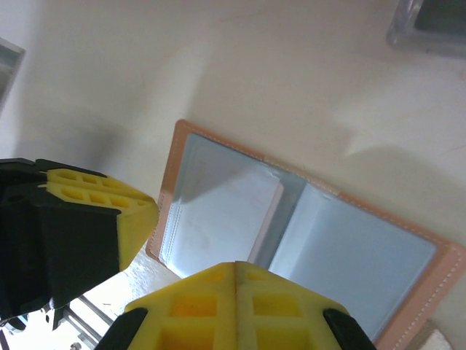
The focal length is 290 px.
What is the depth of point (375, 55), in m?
0.125
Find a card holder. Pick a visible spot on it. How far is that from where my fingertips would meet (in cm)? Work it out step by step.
Where the fingertips would meet: at (235, 277), depth ≈ 9.4 cm
Card holder: at (234, 204), depth ≈ 16.1 cm
Forward = object depth − fingertip depth = 16.1 − 9.4 = 6.7 cm
Right of the fingertips ≈ 0.0 cm
Down from the fingertips ≈ -1.7 cm
Total distance = √(forward² + right² + down²) = √(6.7² + 0.0² + (-1.7)²) = 6.9 cm
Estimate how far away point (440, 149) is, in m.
0.120
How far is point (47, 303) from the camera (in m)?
0.141
